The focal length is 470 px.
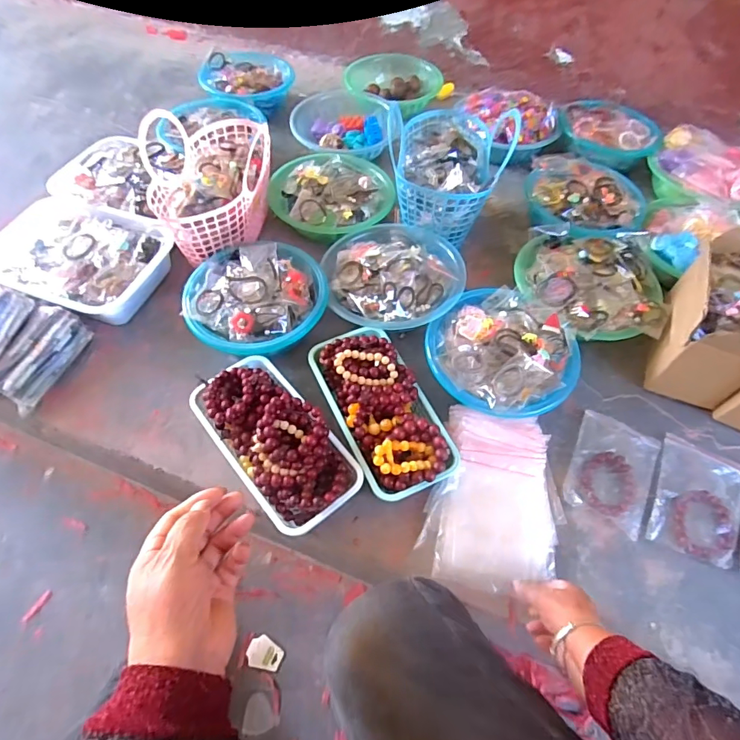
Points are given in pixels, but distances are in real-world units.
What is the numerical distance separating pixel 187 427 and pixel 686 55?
1.31 metres

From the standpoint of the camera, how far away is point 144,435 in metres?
0.69

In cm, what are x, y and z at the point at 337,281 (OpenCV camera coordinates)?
(-5.4, -14.7, 77.7)

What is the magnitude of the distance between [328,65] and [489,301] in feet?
3.17

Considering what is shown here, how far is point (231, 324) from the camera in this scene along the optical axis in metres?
0.70

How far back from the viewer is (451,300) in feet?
2.46

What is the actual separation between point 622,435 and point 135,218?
88.9 cm

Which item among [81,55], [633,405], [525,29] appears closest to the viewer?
[633,405]

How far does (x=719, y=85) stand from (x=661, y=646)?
120.2 centimetres

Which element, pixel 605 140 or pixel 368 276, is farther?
pixel 605 140

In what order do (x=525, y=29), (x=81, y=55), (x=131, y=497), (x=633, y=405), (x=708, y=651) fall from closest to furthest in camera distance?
(x=708, y=651) < (x=633, y=405) < (x=131, y=497) < (x=525, y=29) < (x=81, y=55)

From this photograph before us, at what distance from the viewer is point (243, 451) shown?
625 mm

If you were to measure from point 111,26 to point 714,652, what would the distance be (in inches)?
79.03

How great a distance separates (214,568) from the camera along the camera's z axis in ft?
1.17

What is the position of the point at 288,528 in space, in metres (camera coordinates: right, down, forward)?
(-0.102, 0.198, 0.581)

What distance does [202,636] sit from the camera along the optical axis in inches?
11.16

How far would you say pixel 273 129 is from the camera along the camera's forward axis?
3.698 feet

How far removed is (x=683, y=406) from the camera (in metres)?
0.74

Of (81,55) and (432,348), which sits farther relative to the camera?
(81,55)

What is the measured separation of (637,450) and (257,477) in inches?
21.39

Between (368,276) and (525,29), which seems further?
(525,29)

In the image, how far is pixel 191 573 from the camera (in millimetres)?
298

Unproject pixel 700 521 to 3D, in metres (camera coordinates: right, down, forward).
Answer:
(0.450, 0.206, 0.635)
